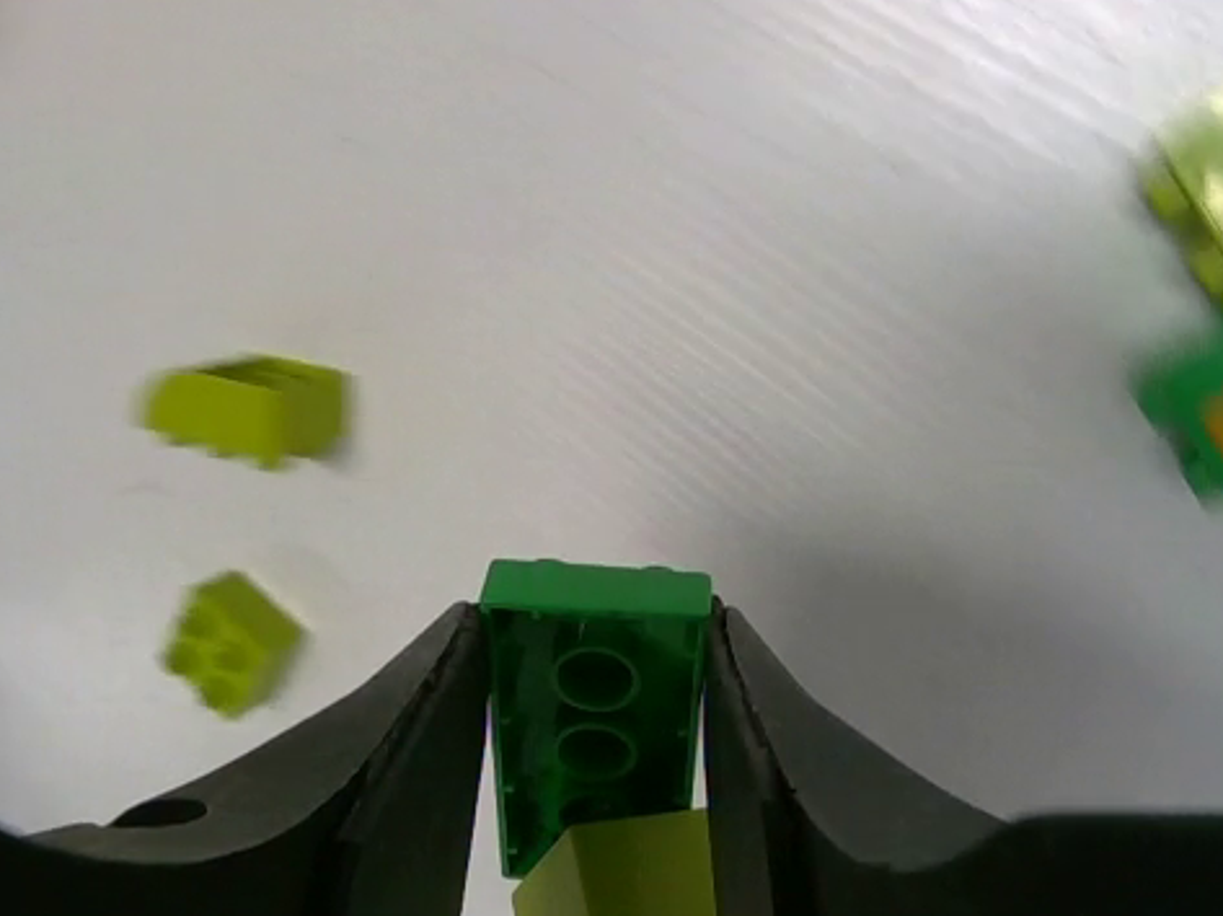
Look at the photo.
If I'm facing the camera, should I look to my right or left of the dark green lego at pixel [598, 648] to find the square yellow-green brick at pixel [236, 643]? Right
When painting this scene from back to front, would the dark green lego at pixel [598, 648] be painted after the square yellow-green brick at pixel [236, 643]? Yes
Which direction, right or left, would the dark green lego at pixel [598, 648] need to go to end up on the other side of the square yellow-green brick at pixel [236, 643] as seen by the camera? Left
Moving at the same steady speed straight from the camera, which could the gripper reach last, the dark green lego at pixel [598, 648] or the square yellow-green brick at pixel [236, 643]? The square yellow-green brick
